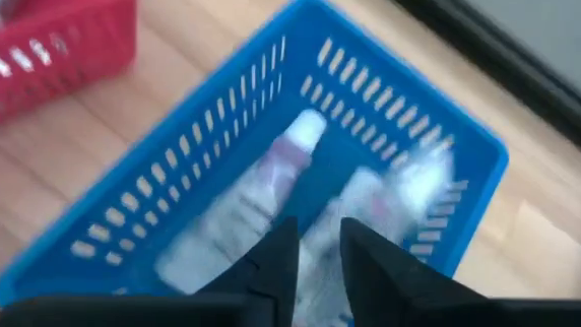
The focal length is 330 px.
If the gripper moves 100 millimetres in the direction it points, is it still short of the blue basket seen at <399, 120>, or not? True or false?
false

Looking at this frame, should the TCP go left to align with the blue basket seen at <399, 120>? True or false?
false

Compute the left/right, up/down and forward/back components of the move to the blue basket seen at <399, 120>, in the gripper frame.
right by 39 millimetres, up by 24 millimetres, forward by 61 millimetres

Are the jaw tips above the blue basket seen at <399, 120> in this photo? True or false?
false

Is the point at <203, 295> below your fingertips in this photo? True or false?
true

